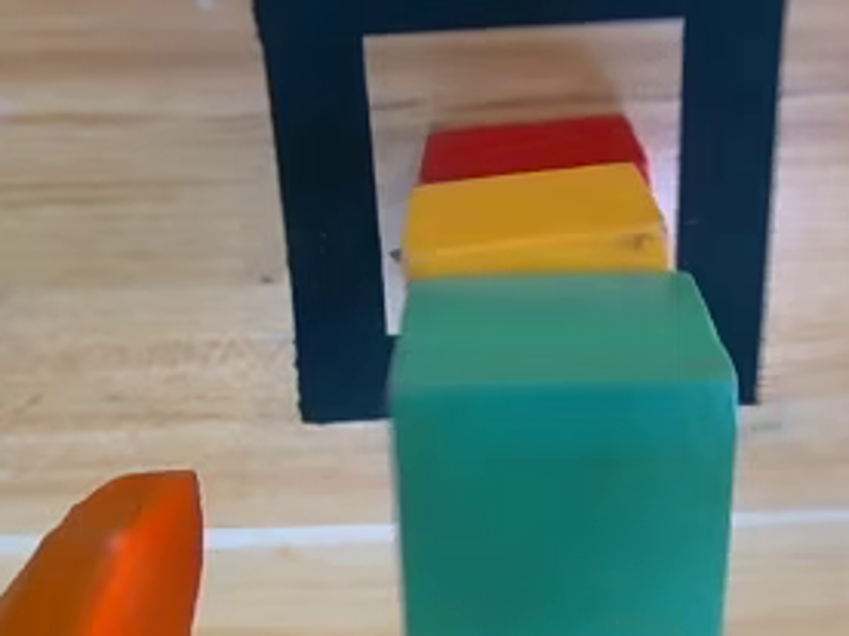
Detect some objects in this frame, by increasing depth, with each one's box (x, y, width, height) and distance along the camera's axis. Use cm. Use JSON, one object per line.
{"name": "yellow cube", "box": [403, 163, 268, 117], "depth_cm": 18.0}
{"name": "red cube", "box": [418, 114, 231, 70], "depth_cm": 23.7}

